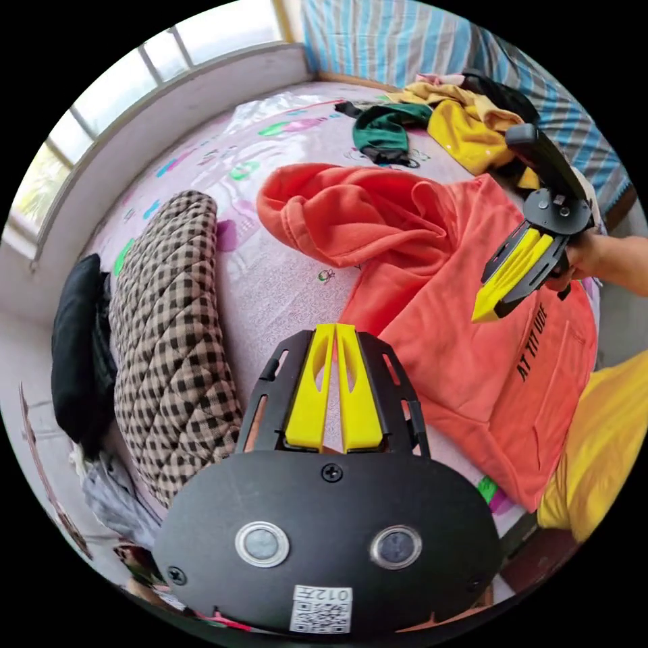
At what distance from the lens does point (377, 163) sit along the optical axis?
322 millimetres

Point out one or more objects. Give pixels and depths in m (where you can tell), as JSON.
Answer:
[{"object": "window", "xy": [134, 80]}, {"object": "bed", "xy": [283, 283], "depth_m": 0.278}, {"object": "checked quilt", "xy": [169, 337], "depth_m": 0.177}, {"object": "orange long sleeve", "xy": [466, 316], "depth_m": 0.215}, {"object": "striped curtain", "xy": [431, 47]}]

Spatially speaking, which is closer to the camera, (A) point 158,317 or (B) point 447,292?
(A) point 158,317

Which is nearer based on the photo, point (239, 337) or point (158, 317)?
point (158, 317)

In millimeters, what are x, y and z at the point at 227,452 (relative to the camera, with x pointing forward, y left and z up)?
(167, 110, -137)

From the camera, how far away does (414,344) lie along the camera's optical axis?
20.6 centimetres

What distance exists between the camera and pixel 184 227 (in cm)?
22.8

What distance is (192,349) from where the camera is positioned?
0.18 meters

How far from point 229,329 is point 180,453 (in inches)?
7.51

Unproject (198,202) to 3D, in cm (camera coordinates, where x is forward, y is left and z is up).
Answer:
(25.5, 23.6, 23.5)

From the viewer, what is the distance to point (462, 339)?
208 millimetres

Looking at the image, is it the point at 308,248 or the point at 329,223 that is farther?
the point at 329,223

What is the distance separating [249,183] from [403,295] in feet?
1.40

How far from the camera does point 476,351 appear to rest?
7.96 inches

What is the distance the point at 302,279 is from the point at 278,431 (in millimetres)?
241

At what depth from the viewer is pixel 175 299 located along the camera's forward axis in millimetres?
190

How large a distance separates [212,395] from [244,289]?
6.56 inches

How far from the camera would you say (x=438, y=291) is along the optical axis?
221mm
